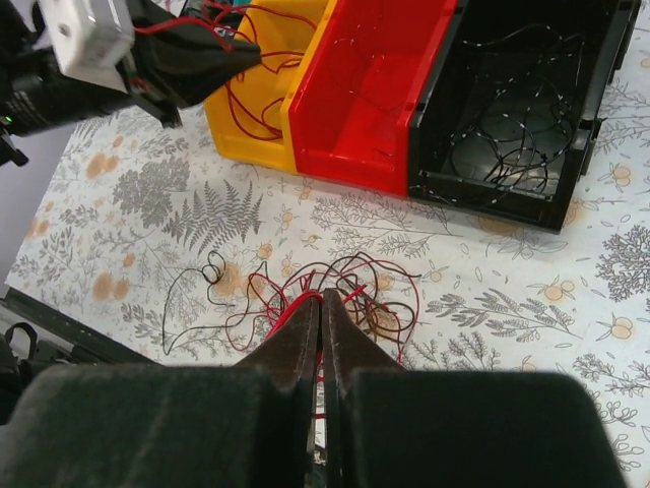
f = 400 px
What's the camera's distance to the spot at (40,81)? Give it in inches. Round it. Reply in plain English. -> The spot at (40,81) appears at a camera distance of 11 inches.
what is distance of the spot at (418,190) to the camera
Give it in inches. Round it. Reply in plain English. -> The camera is separated from the spot at (418,190) by 13 inches.
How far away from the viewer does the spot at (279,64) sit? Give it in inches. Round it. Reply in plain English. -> The distance from the camera to the spot at (279,64) is 19 inches.
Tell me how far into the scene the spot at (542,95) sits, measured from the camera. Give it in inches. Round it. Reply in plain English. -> The depth at the spot at (542,95) is 13 inches.
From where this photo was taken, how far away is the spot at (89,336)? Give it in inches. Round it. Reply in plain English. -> The camera is separated from the spot at (89,336) by 21 inches.
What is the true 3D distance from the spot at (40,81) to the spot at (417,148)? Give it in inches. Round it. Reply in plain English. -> distance from the spot at (40,81) to the spot at (417,148) is roughly 11 inches
